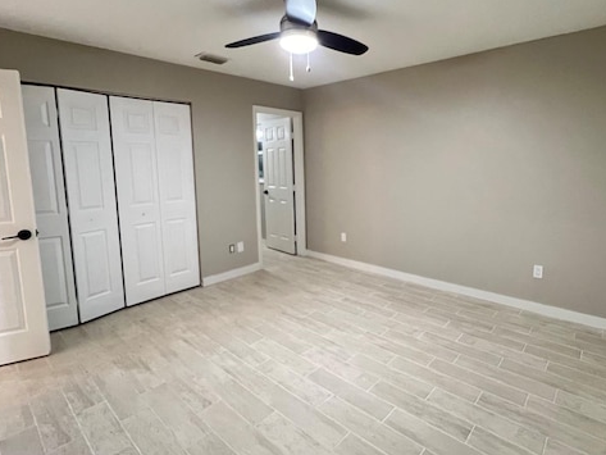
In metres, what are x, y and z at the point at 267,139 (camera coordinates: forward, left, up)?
(5.29, 0.55, 1.46)

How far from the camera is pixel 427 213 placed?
142 inches

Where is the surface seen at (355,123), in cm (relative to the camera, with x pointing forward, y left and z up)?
(411, -70, 136)

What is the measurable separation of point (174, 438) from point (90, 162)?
2.46 metres

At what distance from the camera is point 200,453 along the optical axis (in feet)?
5.90

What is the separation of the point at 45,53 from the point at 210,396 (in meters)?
2.99

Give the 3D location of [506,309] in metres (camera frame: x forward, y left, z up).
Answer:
(3.07, -1.98, -0.78)

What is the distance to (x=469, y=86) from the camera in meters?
3.02

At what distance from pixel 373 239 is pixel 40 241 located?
3.33 metres

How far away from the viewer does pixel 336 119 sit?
14.2ft

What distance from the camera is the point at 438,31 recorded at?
244cm

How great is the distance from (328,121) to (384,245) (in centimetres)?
187

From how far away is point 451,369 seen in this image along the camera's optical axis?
2.27 metres

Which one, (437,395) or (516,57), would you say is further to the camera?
(516,57)

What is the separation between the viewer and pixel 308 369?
7.83 feet

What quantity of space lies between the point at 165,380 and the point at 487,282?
2.97m

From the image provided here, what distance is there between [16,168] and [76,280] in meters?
1.14

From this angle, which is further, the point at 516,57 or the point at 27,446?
the point at 516,57

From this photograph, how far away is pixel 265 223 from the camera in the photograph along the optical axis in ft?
19.1

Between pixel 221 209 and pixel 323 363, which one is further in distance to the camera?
pixel 221 209

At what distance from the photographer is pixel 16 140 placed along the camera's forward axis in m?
2.47

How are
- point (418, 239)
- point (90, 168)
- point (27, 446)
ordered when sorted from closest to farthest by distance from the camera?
point (27, 446) < point (90, 168) < point (418, 239)

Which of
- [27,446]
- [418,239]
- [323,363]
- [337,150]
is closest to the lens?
[27,446]
